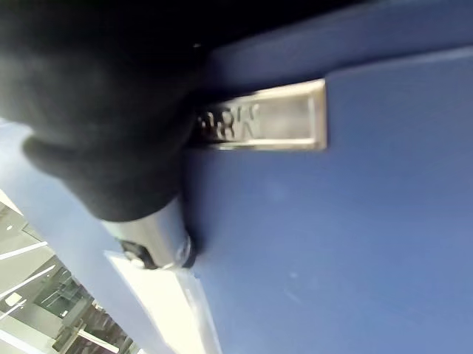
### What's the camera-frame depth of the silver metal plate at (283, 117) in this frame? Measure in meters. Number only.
0.07

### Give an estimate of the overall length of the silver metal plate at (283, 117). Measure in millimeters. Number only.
38

